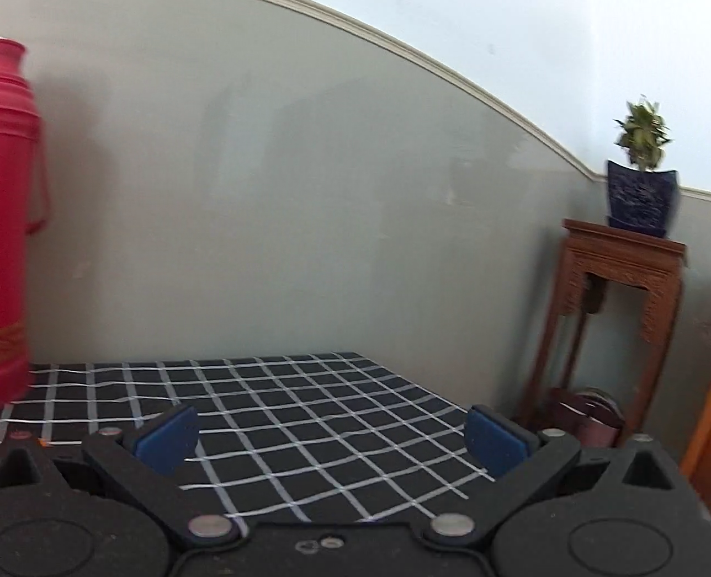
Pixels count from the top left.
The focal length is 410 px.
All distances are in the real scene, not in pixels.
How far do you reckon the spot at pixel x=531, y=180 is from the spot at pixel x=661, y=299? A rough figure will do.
~43 centimetres

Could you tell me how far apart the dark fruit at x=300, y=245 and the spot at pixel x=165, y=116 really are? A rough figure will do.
no dark fruit in view

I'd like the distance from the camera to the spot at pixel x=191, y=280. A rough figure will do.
~50 centimetres

